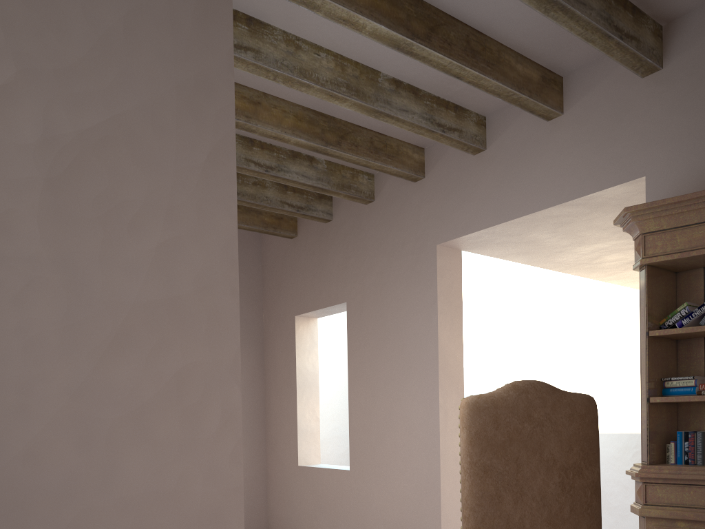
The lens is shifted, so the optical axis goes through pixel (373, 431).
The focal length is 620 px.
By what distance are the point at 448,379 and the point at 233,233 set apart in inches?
134

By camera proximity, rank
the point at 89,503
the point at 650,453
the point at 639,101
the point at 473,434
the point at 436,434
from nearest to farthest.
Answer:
1. the point at 89,503
2. the point at 473,434
3. the point at 650,453
4. the point at 639,101
5. the point at 436,434

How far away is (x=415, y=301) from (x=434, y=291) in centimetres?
19

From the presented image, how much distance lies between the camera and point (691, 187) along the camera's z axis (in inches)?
111

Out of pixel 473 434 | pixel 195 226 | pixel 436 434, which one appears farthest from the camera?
pixel 436 434

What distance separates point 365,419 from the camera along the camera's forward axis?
15.5 ft

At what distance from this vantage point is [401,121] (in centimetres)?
336

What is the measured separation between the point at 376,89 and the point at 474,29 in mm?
565

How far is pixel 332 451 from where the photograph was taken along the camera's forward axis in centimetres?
914

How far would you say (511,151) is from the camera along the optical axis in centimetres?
359

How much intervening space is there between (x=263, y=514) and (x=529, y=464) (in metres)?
4.17

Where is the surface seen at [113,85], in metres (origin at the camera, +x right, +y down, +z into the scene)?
(-0.30, -0.40, 0.72)

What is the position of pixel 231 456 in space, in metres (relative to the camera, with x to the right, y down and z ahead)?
(-0.18, 0.03, 0.81)

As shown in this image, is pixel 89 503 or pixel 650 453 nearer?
pixel 89 503

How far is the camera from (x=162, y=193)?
29.6 inches

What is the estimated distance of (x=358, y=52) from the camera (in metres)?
3.05

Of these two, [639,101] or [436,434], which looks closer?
[639,101]

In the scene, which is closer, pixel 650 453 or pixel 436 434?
pixel 650 453

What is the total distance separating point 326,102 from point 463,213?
3.37 feet

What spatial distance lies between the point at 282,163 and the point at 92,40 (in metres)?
3.65

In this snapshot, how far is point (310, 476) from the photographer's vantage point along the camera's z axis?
535cm

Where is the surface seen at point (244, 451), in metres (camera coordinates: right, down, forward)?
(-1.20, 0.19, 5.81)

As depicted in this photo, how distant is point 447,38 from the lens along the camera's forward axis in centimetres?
277
